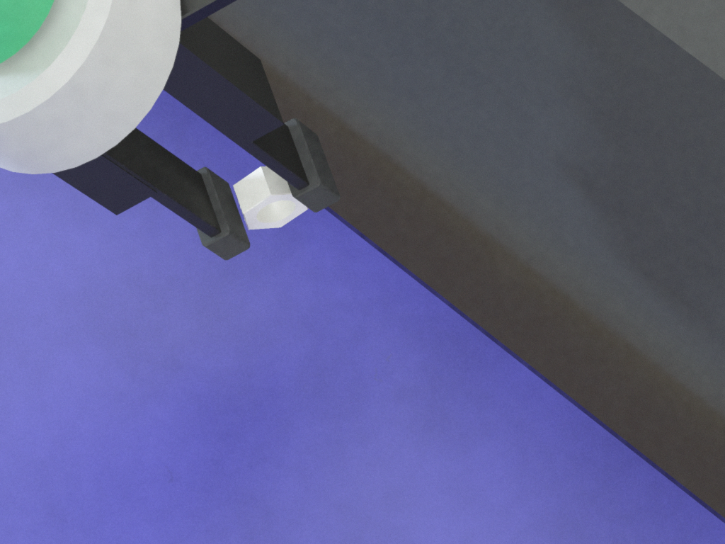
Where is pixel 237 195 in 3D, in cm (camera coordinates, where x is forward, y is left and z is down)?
(96.8, 3.7, -2.3)

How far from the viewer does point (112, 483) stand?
3.380 feet

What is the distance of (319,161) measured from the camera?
3.148ft

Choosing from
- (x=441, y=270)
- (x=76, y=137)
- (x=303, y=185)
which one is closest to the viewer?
(x=76, y=137)

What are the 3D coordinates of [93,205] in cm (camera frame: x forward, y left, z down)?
(106.5, 8.9, -2.2)

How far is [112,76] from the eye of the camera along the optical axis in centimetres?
82.3

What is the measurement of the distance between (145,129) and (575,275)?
15.1 cm

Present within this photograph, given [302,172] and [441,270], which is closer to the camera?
[302,172]

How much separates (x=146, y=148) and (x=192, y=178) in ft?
0.097

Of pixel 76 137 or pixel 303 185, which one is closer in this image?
pixel 76 137

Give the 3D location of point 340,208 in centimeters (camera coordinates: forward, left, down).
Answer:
(117.5, 0.8, -2.3)

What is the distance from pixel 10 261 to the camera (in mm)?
1057

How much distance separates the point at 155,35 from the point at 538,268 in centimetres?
27.3

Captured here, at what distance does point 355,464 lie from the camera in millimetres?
1033

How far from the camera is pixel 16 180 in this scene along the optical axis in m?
1.068

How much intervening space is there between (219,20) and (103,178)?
0.692 feet

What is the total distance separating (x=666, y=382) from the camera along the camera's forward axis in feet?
3.524

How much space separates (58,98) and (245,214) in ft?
0.521

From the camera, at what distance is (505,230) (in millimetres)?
1069

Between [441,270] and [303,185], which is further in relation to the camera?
[441,270]

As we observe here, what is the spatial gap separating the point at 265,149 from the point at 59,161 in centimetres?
9.8

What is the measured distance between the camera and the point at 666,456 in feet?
3.717

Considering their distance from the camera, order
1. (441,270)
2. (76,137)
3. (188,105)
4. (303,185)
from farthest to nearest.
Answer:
(441,270), (303,185), (188,105), (76,137)
